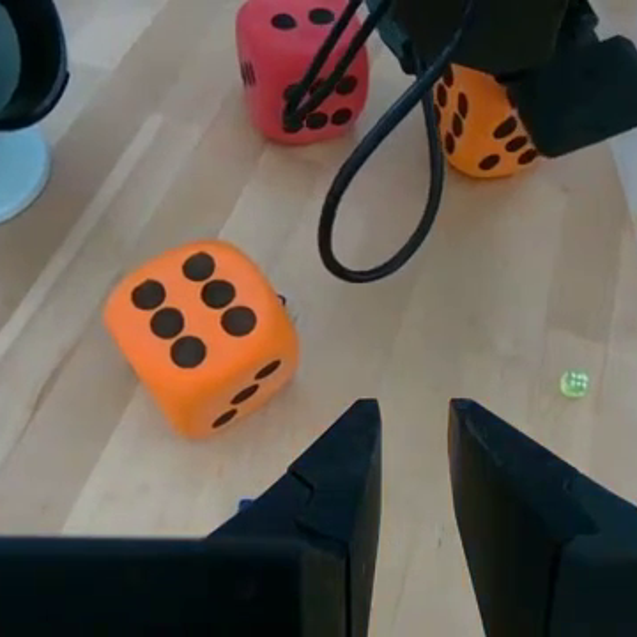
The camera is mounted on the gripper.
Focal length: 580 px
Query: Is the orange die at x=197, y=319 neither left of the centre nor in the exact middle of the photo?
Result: no
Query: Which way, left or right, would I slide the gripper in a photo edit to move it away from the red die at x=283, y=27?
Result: right
